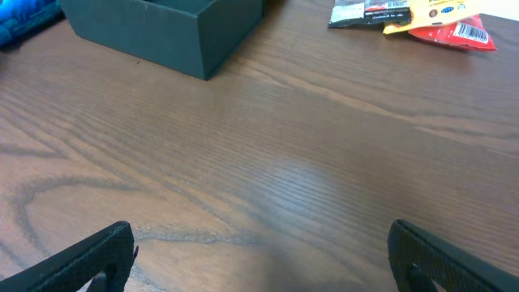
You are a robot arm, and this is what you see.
If the robot grabbed the red snack packet at pixel 464,35 when it meant to grab the Oreo packet at pixel 386,13, did it err to the right or left? Answer: right
Which way should the gripper drift, right or left, to steer clear of the red snack packet at pixel 464,35? Answer: left
